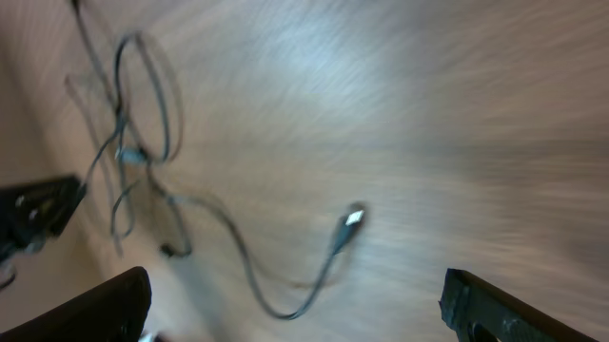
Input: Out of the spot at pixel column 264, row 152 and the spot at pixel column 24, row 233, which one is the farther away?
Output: The spot at pixel column 24, row 233.
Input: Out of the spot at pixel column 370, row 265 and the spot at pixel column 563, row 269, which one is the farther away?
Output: The spot at pixel column 370, row 265.
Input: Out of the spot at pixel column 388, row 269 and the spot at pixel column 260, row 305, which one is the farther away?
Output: The spot at pixel column 260, row 305.
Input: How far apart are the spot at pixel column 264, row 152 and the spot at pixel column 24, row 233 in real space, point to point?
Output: Roughly 33.0 centimeters.
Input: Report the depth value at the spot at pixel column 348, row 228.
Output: Roughly 17.1 centimeters.
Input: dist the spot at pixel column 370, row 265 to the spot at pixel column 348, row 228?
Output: Roughly 2.4 centimeters.
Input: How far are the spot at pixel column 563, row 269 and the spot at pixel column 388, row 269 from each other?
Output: Roughly 7.3 centimeters.
